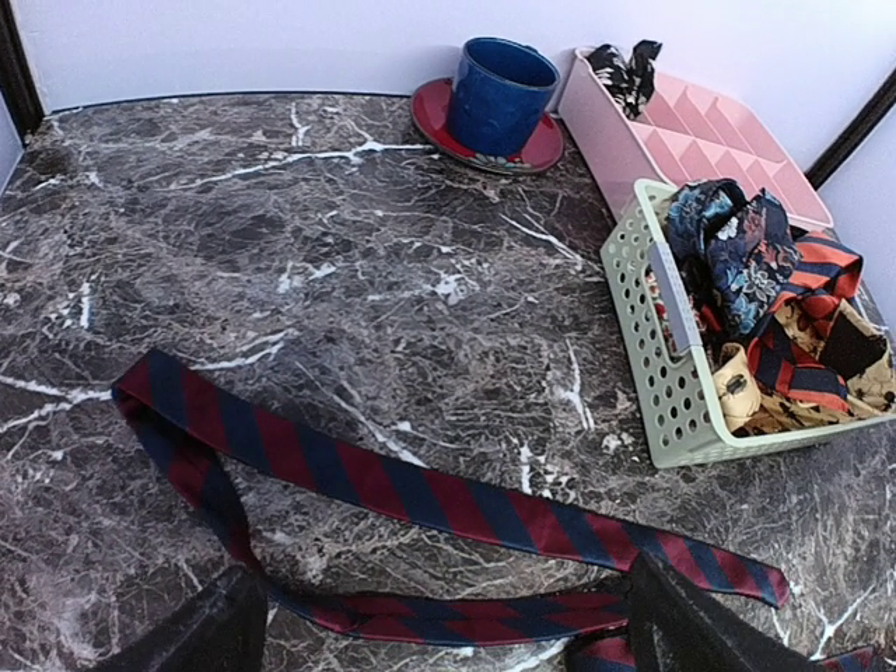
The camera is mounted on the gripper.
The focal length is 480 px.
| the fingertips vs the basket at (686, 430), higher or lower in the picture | Lower. |
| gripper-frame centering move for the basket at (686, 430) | 0.156 m to the right, 0.077 m down. |
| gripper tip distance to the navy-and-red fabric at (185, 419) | 0.213 m. |
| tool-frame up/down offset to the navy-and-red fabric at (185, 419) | 0.056 m down. |
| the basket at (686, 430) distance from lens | 0.273 m. |
